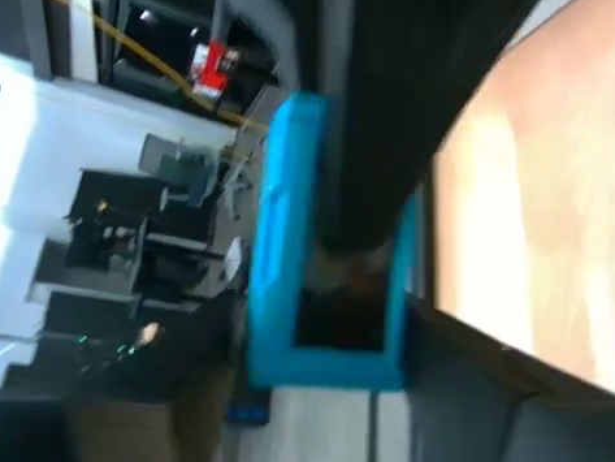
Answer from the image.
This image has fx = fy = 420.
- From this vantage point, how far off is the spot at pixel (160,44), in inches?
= 150.5
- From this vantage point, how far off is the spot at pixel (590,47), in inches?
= 14.1
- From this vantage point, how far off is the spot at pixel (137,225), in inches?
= 139.6
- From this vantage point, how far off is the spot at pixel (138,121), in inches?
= 164.7
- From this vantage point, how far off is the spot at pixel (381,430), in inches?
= 68.1
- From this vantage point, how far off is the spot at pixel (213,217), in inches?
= 178.9
